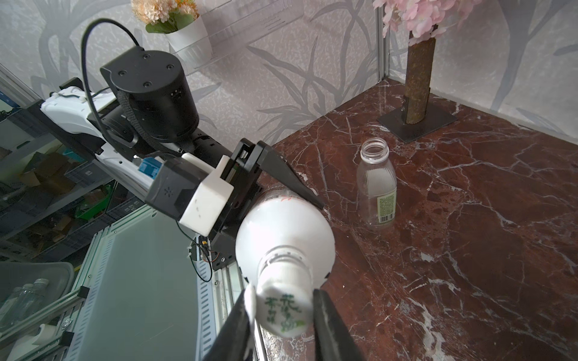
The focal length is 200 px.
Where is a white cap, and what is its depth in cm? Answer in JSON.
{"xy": [284, 286], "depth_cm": 8.3}
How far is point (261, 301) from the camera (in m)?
0.08
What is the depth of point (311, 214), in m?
0.15
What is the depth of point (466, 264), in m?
0.34
